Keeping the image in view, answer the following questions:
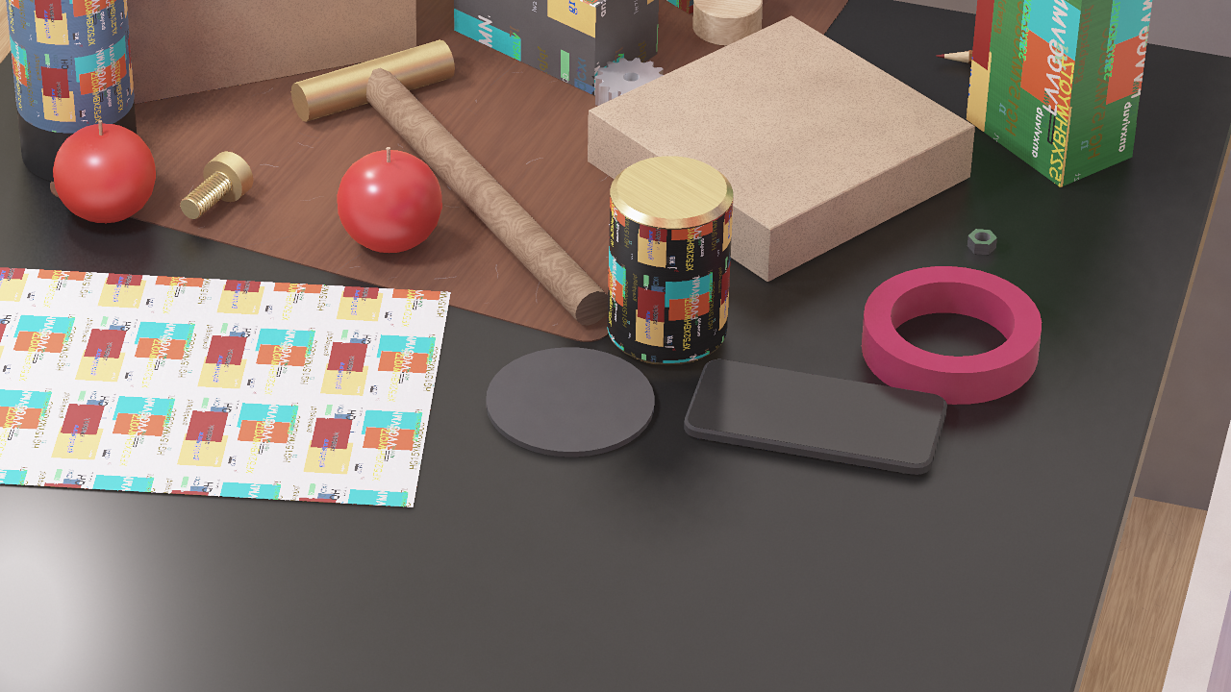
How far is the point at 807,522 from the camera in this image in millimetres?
2059

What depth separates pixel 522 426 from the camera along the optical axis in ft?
6.95

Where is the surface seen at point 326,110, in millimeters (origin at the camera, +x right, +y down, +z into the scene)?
(-193, -157, 2370)

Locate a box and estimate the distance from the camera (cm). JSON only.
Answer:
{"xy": [791, 140], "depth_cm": 229.5}

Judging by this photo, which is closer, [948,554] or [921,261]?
[948,554]

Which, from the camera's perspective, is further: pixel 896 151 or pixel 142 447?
pixel 896 151

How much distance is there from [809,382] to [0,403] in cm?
48.6

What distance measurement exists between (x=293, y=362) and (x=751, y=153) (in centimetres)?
33.4

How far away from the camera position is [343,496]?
6.784 feet

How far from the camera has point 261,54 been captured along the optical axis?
240.1cm

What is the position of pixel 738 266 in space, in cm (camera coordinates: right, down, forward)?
(7.8, -5.0, 225.7)

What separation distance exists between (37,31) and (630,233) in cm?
41.6

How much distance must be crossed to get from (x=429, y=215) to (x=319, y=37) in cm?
23.3

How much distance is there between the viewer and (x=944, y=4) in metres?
2.84

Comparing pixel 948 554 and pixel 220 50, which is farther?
pixel 220 50

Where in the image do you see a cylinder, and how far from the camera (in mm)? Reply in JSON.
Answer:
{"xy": [726, 19], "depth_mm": 2446}

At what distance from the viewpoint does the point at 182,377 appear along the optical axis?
2154 mm

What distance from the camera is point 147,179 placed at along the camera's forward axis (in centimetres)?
225.9

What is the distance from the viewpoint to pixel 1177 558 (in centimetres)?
300.9
